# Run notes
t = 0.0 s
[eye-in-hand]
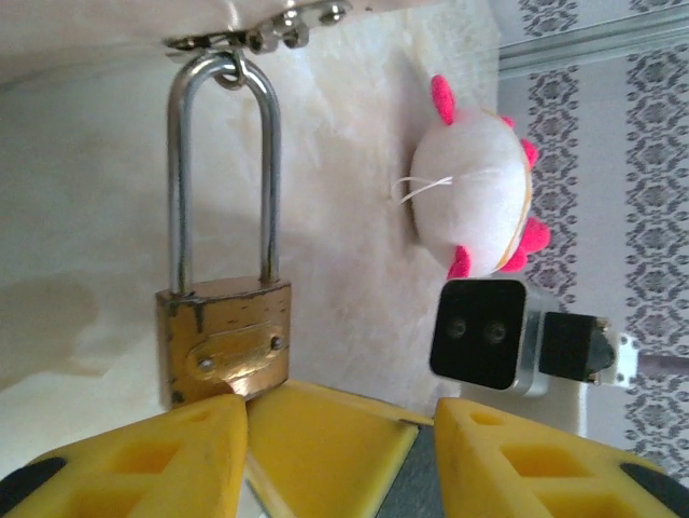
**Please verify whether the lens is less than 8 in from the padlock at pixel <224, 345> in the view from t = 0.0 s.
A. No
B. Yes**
B.

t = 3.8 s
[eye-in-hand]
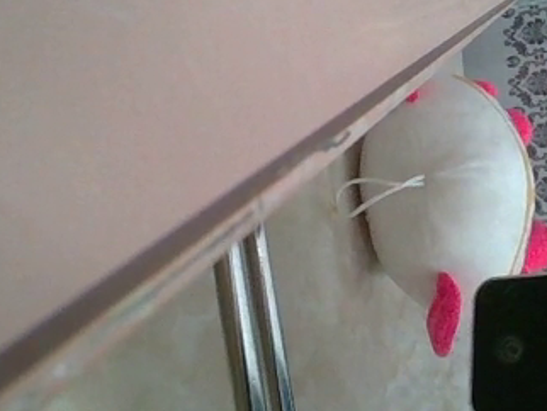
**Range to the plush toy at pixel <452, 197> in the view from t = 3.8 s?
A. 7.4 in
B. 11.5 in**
B.

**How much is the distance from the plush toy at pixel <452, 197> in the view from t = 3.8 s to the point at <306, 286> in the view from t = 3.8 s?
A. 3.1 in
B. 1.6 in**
A.

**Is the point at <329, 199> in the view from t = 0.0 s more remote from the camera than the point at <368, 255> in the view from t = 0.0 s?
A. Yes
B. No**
B.

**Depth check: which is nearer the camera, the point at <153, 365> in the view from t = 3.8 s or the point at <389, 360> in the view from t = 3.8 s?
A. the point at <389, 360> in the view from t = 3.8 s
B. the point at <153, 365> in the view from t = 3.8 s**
B.

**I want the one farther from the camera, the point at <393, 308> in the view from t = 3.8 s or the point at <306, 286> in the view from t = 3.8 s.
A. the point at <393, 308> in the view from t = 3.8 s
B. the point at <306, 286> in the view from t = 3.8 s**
A.

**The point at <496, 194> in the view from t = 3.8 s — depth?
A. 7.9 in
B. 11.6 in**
B.

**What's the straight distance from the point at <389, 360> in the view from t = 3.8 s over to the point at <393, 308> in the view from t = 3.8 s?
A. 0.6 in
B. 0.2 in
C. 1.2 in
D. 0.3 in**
C.

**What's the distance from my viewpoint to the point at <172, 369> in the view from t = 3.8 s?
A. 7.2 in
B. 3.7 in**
A.

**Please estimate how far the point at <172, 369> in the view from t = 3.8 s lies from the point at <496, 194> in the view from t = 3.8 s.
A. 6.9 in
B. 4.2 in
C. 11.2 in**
A.

